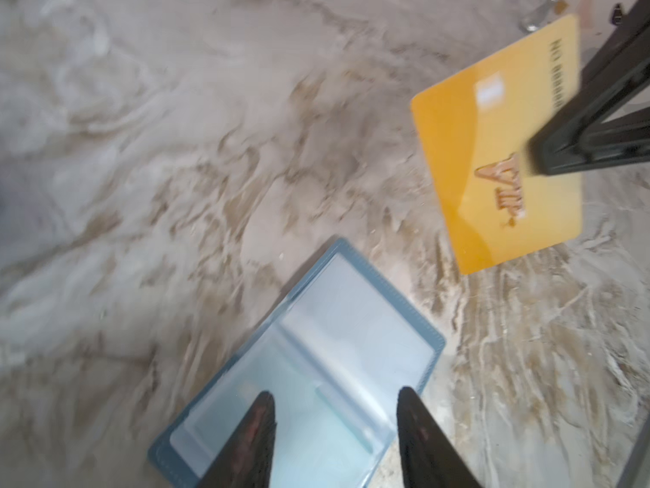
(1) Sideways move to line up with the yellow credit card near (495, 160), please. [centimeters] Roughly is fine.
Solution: Right: 6 cm.
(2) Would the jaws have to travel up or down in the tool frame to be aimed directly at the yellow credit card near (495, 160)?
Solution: Up.
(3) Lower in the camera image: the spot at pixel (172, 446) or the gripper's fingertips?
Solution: The spot at pixel (172, 446).
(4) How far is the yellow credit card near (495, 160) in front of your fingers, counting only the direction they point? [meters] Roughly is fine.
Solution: 0.05 m.
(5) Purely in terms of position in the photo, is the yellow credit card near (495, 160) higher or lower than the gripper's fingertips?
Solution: Higher.
